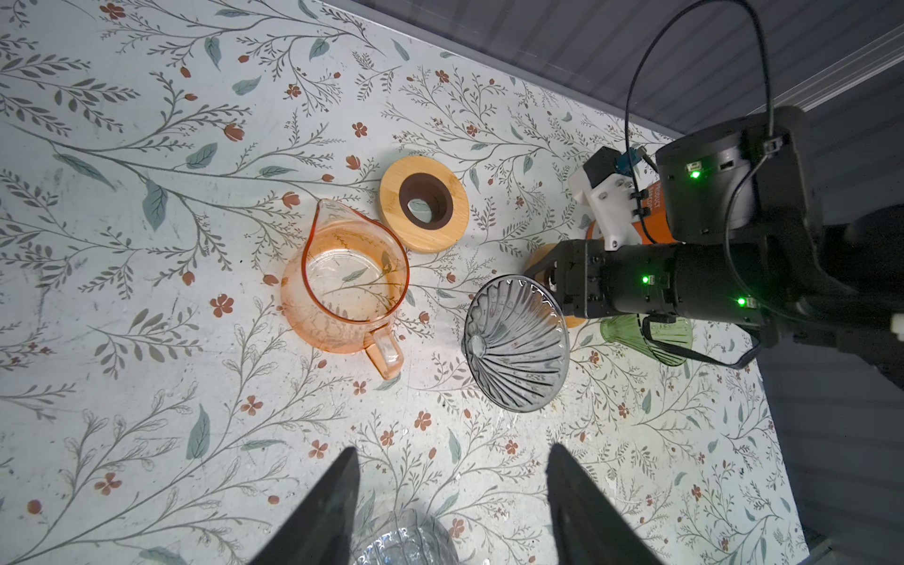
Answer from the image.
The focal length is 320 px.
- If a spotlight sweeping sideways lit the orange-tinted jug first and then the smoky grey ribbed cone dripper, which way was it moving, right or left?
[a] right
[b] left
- [a]
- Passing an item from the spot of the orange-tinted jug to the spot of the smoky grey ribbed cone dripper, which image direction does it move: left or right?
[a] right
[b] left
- [a]
